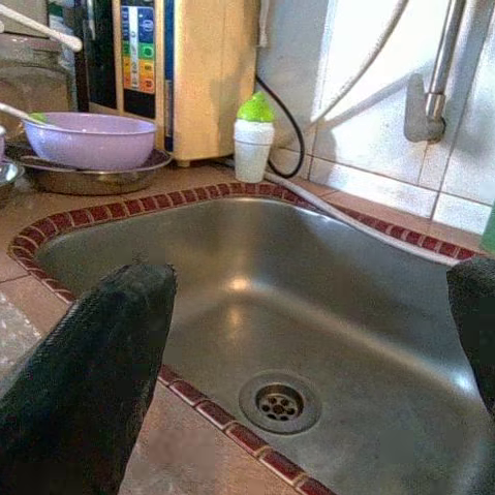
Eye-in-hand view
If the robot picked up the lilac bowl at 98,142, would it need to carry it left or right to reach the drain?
right
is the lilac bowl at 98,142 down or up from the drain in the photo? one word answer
up
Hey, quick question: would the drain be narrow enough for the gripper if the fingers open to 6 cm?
no
